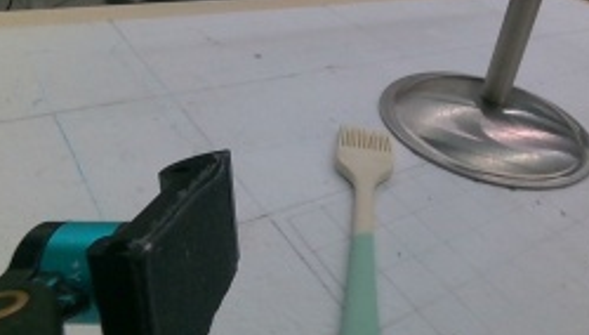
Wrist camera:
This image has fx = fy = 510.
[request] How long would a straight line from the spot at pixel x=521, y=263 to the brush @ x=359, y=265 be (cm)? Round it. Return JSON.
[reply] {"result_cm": 8}
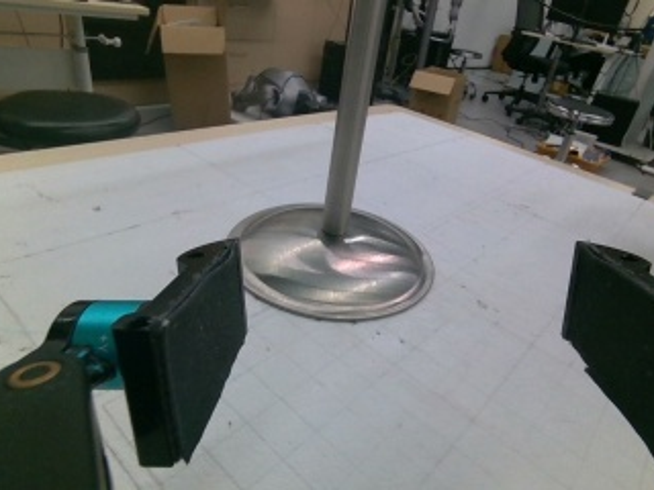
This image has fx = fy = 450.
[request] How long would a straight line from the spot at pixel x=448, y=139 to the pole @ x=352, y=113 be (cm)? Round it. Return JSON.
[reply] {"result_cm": 39}
